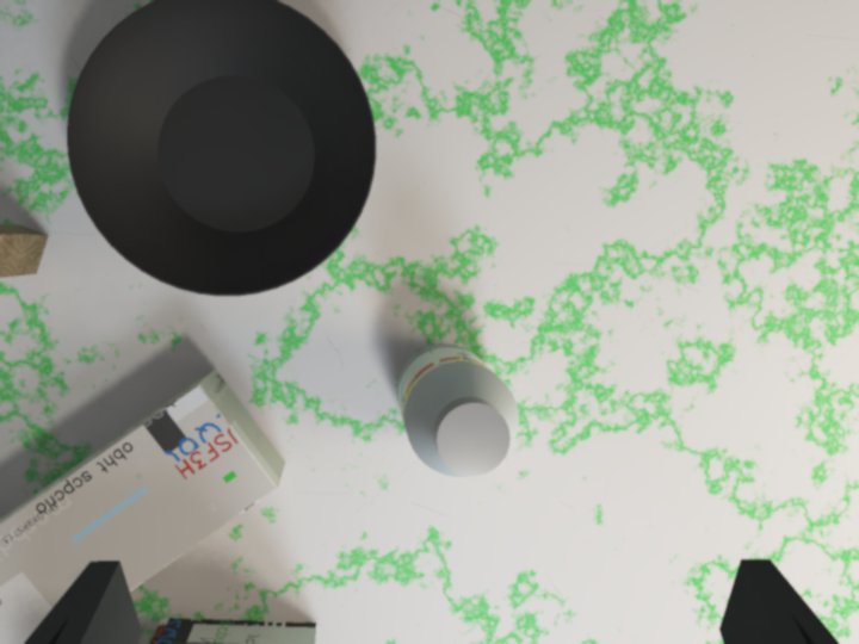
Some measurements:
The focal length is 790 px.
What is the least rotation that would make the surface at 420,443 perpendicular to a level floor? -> 30°
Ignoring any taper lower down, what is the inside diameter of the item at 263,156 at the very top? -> 135 mm
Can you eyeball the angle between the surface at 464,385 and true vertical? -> 31°
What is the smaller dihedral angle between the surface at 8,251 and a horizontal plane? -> 90°
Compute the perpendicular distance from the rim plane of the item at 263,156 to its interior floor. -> 38 mm
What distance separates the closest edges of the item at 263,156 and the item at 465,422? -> 67 mm
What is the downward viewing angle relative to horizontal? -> 82°
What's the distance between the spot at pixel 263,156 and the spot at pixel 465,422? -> 175 mm
